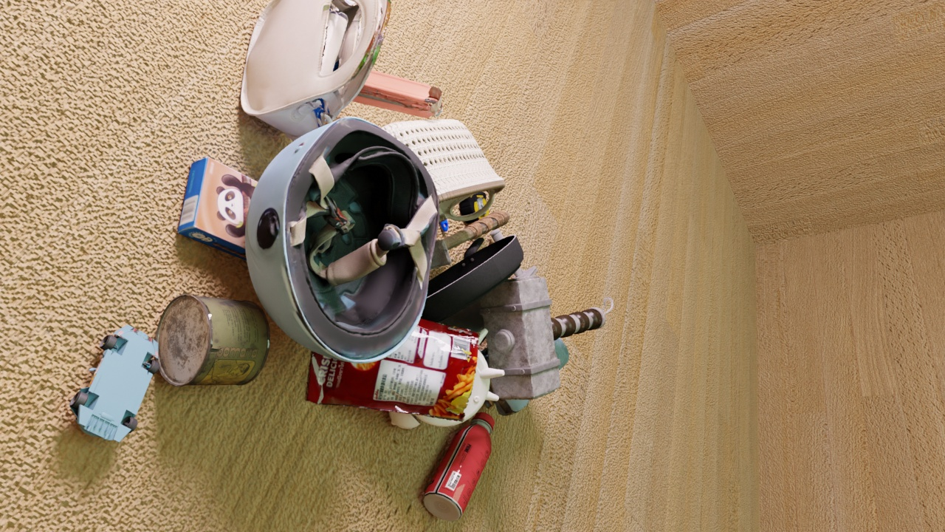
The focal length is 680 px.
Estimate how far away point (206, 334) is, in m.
0.65
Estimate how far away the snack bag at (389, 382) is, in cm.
86.7
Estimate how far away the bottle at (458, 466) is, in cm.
102.1
